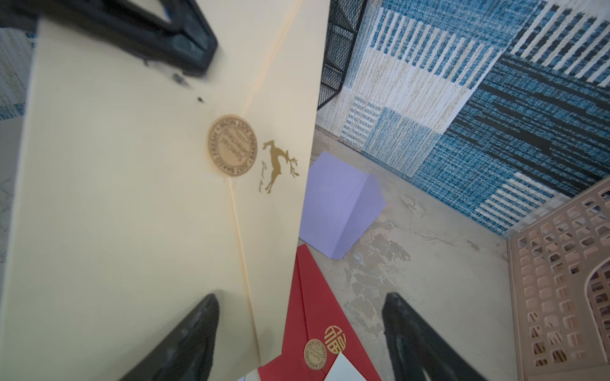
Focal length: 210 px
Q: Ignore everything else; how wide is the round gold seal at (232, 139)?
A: Around 23 mm
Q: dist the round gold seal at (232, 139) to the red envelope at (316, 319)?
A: Around 232 mm
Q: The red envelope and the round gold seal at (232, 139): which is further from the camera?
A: The red envelope
